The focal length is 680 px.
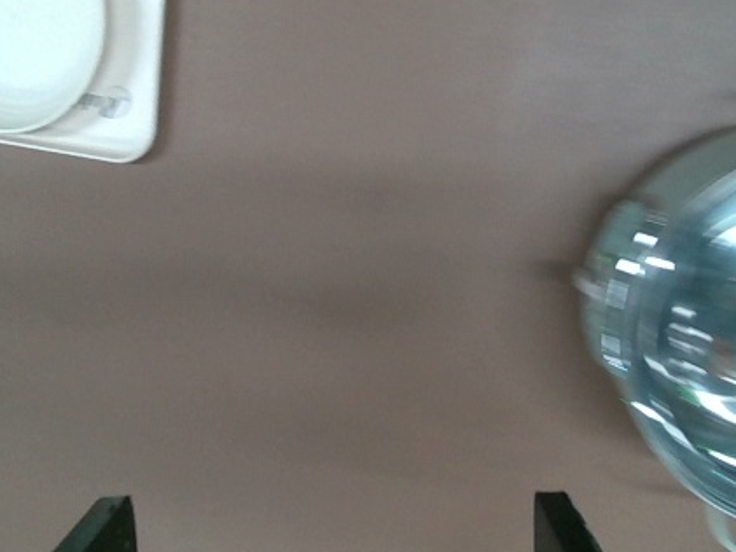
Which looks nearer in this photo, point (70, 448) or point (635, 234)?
point (635, 234)

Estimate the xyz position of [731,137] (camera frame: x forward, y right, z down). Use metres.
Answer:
(0.467, 0.256, -0.098)

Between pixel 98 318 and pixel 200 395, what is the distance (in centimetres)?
11.7

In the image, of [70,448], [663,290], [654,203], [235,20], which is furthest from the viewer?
[70,448]

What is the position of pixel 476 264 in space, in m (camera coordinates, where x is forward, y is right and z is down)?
(0.544, 0.087, -0.009)

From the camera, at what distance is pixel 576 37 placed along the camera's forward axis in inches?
19.30

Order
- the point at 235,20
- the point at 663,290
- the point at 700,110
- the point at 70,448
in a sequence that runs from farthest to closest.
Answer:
1. the point at 70,448
2. the point at 235,20
3. the point at 700,110
4. the point at 663,290

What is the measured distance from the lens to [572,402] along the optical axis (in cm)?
55.3

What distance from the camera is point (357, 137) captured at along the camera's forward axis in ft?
1.773

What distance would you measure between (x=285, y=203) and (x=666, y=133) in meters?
0.302

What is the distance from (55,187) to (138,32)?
0.529ft

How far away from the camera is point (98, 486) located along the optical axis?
66.7 cm

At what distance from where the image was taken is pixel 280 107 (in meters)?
0.548

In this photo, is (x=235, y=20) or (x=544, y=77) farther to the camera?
(x=235, y=20)

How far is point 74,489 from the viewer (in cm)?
67.5

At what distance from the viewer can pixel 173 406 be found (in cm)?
63.0

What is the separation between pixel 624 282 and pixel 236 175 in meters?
0.322

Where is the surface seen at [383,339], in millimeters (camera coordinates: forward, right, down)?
(575, 14, 54)

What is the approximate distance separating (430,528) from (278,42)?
1.429 feet

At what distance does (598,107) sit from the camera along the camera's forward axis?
498 mm

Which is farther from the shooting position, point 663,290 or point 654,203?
point 654,203

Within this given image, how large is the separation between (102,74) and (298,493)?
406 mm

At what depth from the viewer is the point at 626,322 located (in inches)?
16.05
